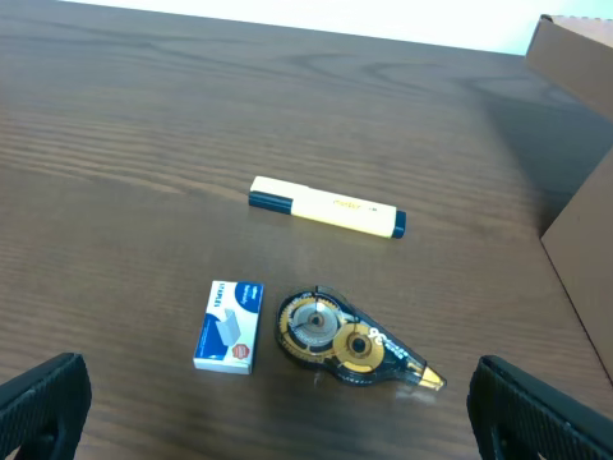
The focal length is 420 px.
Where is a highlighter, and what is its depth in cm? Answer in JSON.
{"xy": [282, 197], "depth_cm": 30.8}
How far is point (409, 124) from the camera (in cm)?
41.1
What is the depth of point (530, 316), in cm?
26.5
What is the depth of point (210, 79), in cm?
44.6
